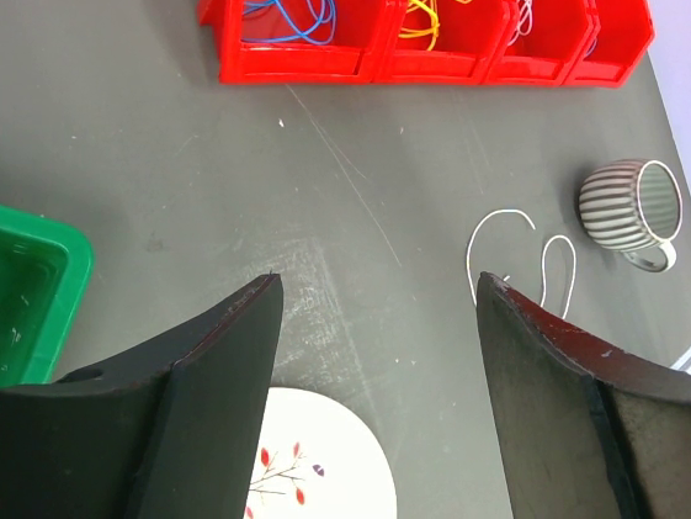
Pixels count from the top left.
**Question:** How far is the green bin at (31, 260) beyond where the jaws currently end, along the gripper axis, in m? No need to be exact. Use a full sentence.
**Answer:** The approach depth from the fingertips to the green bin at (31, 260) is about 0.07 m.

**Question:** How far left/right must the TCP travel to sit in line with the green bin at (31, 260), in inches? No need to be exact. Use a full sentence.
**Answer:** The lateral offset of the green bin at (31, 260) from the gripper fingertips is 7 in to the left.

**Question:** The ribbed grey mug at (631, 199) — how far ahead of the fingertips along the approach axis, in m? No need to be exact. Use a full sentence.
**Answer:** Depth-wise, along the approach, the ribbed grey mug at (631, 199) lies in front of the fingers by 0.25 m.

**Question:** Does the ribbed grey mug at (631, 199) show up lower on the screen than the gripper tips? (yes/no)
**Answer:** No.

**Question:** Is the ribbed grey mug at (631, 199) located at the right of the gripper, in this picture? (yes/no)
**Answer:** Yes

